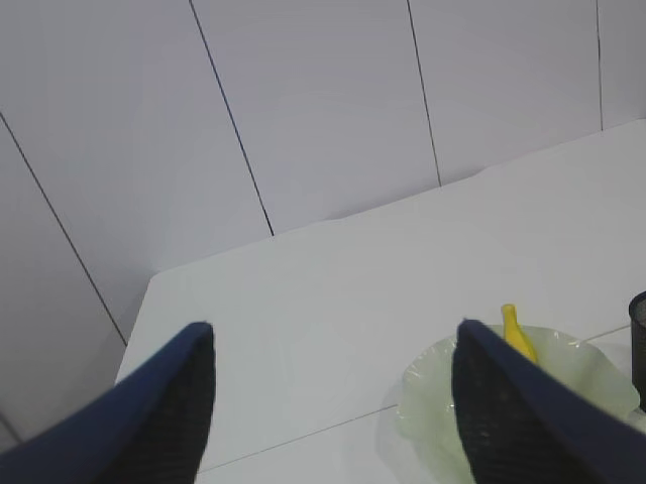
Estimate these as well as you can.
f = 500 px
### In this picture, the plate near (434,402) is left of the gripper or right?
Right.

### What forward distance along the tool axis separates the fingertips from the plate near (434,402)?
32.0 cm.

